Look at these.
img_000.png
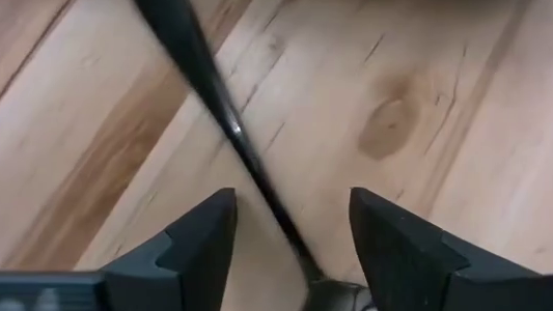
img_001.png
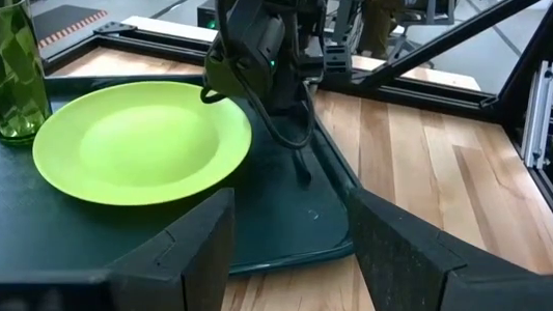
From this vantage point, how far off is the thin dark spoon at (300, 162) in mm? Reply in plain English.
Approximately 419 mm.

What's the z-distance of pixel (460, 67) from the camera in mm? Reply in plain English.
I'd estimate 2728 mm.

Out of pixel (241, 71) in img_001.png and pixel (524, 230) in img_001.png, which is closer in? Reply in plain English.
Looks like pixel (241, 71) in img_001.png.

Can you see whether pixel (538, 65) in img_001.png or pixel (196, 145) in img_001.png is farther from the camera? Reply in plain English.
Farther: pixel (538, 65) in img_001.png

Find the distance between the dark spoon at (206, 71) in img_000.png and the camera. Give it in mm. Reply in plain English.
The dark spoon at (206, 71) in img_000.png sits about 101 mm away.

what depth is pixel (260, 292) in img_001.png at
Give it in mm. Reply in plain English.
Roughly 283 mm from the viewpoint.

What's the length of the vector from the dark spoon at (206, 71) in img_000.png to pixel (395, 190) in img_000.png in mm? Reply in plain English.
I'd say 75 mm.

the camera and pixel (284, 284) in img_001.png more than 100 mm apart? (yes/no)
yes

